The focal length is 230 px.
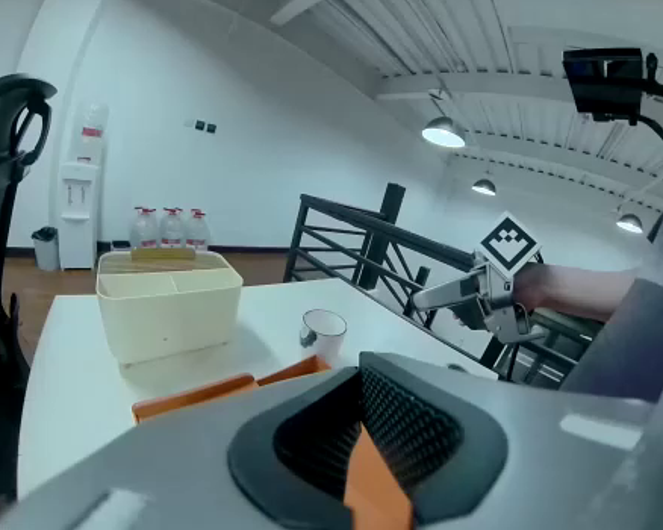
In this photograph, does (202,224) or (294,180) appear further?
(294,180)

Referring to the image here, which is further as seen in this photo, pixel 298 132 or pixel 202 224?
pixel 298 132

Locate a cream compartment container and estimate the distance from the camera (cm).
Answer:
(167,305), 27.6 cm

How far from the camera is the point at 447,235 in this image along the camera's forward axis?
4.766m

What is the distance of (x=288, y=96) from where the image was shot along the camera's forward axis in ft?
8.196

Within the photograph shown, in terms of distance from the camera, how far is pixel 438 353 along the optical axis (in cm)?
53.3

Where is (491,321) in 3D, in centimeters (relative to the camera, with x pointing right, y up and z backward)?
(20.4, -7.7, -25.2)

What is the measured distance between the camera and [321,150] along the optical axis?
3.096 metres

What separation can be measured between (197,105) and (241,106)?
0.503 metres

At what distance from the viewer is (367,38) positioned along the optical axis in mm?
2252

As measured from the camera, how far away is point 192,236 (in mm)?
2311

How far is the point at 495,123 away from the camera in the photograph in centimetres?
310.5

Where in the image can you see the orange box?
[215,391]

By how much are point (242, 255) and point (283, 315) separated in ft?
8.650

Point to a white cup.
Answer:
(321, 330)

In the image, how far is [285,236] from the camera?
327.5cm

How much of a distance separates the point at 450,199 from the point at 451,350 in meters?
5.140

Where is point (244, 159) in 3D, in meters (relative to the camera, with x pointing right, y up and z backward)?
(-1.069, 1.254, -2.529)

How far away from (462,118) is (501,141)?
106.0cm
